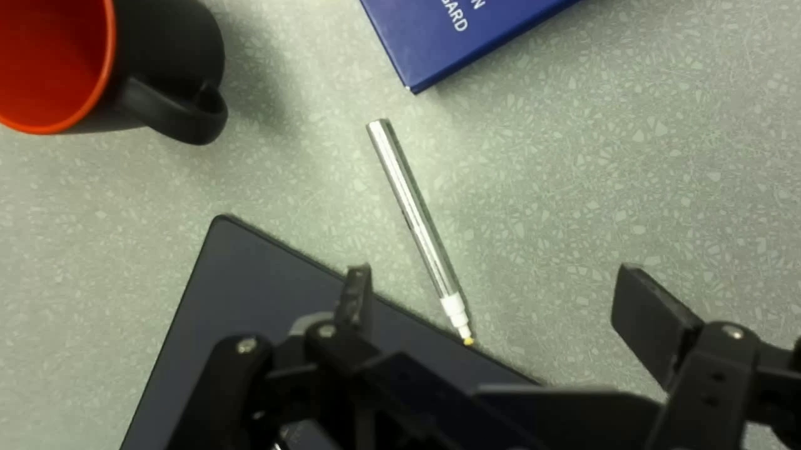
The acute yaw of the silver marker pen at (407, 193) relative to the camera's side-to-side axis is 65 degrees.
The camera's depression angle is 72 degrees.
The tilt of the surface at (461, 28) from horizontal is 1 degree.
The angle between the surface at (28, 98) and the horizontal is 86 degrees.
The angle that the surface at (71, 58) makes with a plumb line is 5 degrees.
